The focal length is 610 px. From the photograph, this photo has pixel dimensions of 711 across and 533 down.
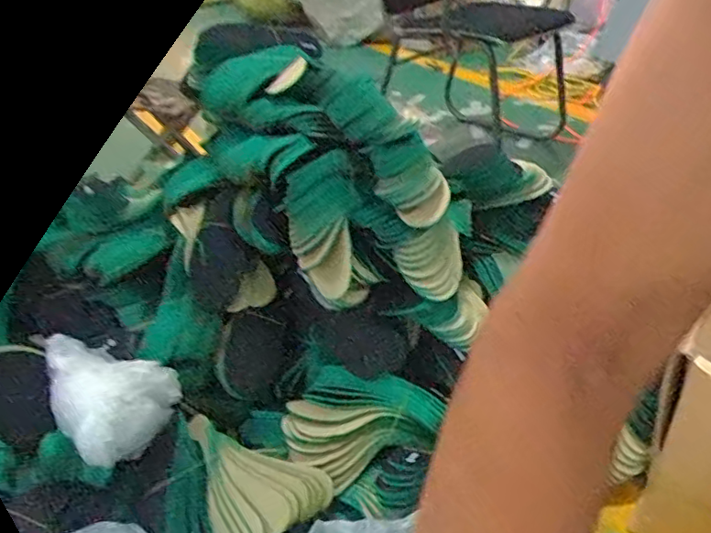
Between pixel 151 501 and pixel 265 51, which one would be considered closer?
pixel 151 501

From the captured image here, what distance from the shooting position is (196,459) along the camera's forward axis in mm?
841

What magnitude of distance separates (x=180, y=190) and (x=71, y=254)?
237 millimetres

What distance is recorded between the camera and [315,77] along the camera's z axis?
3.443 feet

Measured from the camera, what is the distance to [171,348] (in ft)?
3.199

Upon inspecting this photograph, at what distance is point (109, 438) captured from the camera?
0.773 metres

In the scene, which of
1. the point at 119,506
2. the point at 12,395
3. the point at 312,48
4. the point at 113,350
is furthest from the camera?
the point at 312,48

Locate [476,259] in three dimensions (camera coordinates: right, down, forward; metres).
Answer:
(0.211, -0.012, 1.063)

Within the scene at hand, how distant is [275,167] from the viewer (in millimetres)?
886

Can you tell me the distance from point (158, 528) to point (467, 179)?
0.724m

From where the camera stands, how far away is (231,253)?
949 millimetres

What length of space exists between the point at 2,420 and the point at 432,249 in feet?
2.186

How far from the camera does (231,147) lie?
1005 mm

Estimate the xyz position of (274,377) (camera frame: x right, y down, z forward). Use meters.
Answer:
(-0.128, 0.175, 0.962)

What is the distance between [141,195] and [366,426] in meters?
0.608

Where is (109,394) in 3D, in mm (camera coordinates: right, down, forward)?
(-317, 164, 786)

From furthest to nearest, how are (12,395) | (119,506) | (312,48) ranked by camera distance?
1. (312,48)
2. (12,395)
3. (119,506)

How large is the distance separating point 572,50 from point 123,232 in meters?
1.740

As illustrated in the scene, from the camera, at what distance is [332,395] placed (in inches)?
37.64

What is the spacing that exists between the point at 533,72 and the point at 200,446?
6.255 feet

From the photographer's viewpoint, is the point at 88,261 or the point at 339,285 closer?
the point at 339,285

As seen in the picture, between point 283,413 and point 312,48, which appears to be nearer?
point 283,413

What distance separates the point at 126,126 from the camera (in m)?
1.572
